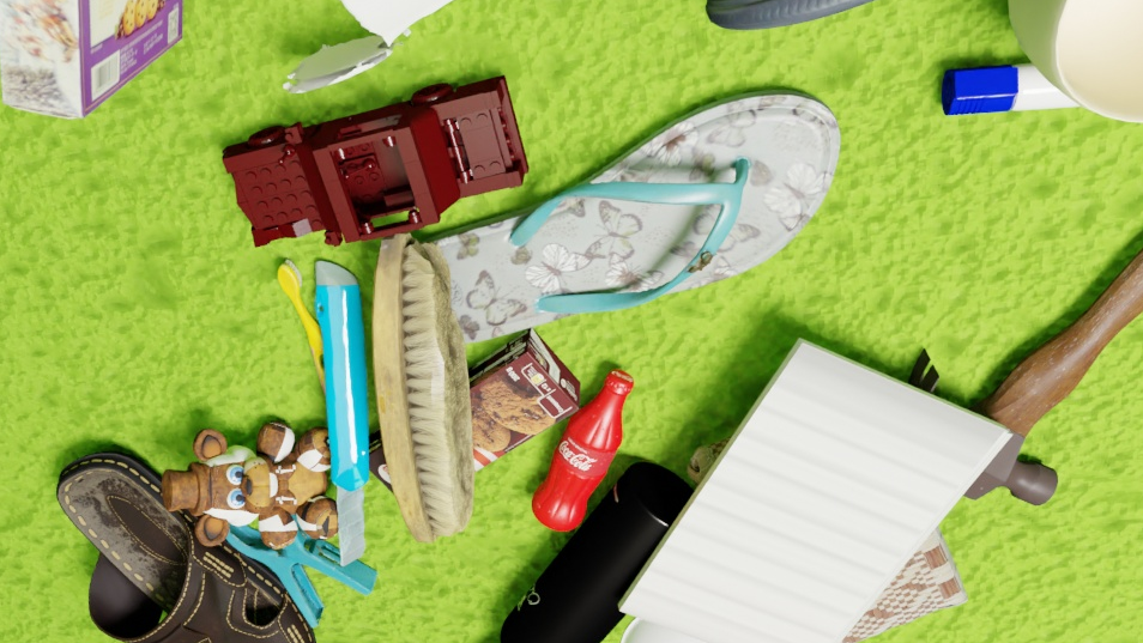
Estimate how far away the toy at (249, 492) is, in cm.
73.7
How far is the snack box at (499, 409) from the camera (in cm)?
71.3
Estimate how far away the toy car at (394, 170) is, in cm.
61.6
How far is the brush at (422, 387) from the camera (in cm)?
65.7
